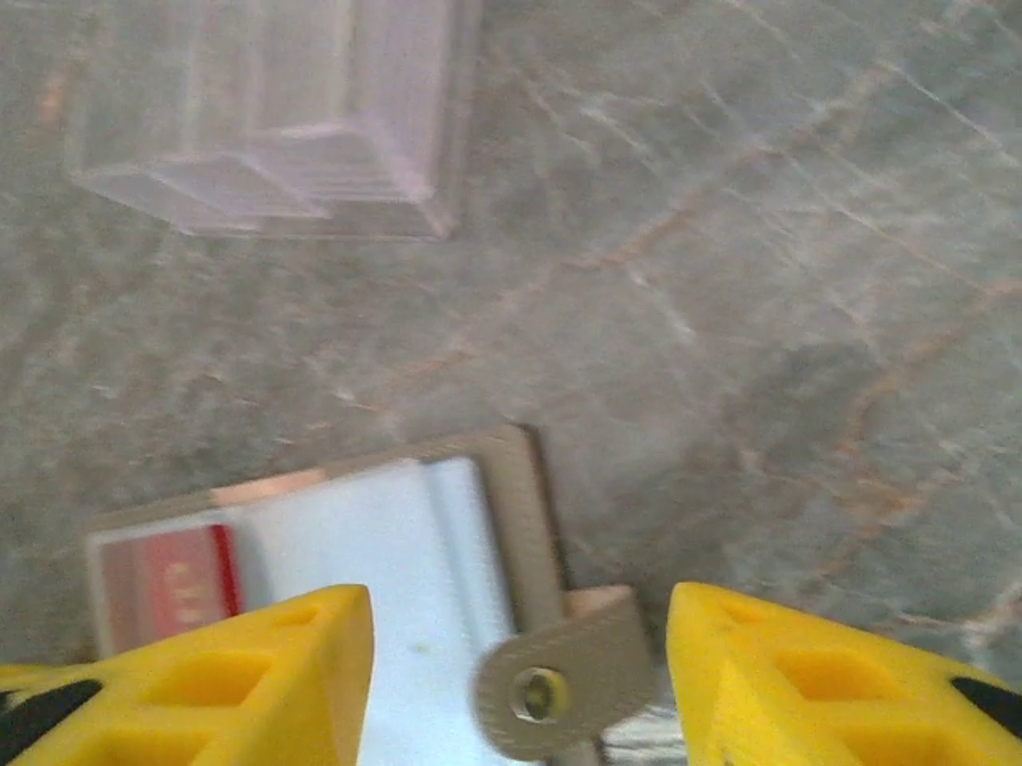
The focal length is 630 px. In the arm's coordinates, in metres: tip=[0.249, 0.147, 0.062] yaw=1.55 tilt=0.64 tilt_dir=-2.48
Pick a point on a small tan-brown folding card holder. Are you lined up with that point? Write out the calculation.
Small tan-brown folding card holder: at (572, 674)
Where the gripper would land if lowered vertically: (615, 542)
Gap right in the picture ~ -0.003 m
Gap up in the picture ~ -0.022 m
Picture right, in the arm's axes = (cos(yaw), sin(yaw)) = (cos(1.55), sin(1.55)) = (0.021, 1.000)
Picture up, in the arm's axes = (-sin(yaw), cos(yaw)) = (-1.000, 0.021)
Move = gap right * picture right + gap up * picture up = -0.003 * (0.021, 1.000) + (-0.022) * (-1.000, 0.021) = (0.022, -0.003) m
New position = tip + move = (0.249, 0.147) + (0.022, -0.003) = (0.271, 0.144) m
Distance to move = sqrt(0.022**2 + (-0.003)**2) = 0.022 m
Lined up (within 0.02 m)? 0.022 >= 0.02, so no
